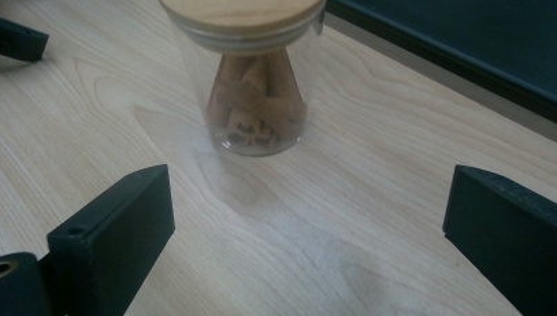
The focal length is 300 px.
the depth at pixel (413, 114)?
About 16.5 cm.
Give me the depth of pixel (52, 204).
Pixel (52, 204) sits about 14.1 cm away.
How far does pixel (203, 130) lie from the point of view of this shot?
Looks like 16.1 cm.
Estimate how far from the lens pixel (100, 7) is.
I'd say 21.9 cm.
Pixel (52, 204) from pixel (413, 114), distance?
The distance is about 19.0 cm.
